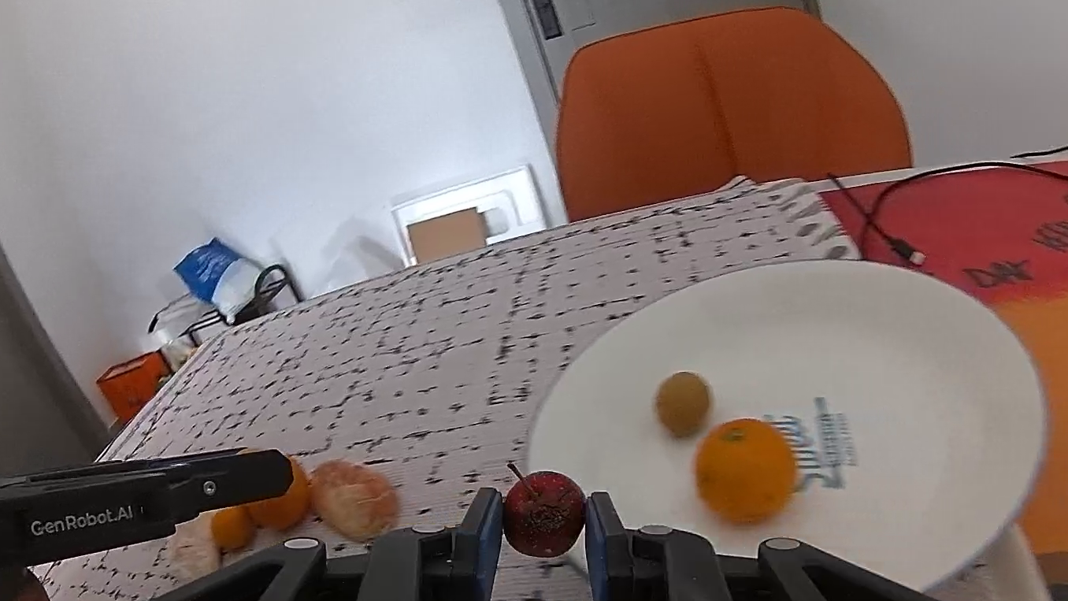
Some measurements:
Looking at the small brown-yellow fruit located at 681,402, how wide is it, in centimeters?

2.4 cm

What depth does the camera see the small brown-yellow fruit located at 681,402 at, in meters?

0.249 m

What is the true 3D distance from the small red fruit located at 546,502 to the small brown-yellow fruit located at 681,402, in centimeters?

13.1 cm

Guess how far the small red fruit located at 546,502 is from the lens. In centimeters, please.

13.2 cm

